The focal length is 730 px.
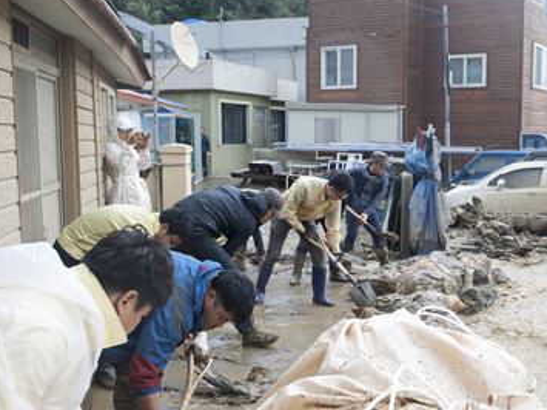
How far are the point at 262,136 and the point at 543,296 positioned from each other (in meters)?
19.4

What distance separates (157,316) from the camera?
10.6 feet

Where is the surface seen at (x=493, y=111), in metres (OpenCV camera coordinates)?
(6.68, -2.84, 21.86)

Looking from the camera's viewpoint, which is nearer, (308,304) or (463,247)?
(308,304)

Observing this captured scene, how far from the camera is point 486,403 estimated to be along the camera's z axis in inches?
108

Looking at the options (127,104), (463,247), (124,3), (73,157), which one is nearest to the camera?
(73,157)

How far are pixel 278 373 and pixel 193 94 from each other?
19.1 m

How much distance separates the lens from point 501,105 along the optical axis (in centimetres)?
2172

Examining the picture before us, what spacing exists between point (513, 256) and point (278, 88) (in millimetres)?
17123

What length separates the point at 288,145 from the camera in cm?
2233

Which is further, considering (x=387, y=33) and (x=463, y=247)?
(x=387, y=33)

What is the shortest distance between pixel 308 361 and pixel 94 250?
127 cm

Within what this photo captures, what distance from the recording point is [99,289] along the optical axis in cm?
203

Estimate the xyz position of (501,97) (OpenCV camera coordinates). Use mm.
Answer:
(6879, -3239, 21725)

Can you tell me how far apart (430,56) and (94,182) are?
17404mm

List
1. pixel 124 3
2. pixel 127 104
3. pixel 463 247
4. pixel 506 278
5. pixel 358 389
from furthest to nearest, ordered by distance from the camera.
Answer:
pixel 124 3
pixel 127 104
pixel 463 247
pixel 506 278
pixel 358 389

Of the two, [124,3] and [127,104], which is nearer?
[127,104]

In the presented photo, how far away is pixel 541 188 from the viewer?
486 inches

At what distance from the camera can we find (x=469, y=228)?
1214 cm

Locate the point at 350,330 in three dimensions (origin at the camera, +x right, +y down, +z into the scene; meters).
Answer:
(0.33, 0.54, 3.14)

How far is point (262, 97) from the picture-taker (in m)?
26.2

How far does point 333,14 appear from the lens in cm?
2352

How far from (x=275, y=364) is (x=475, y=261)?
373cm
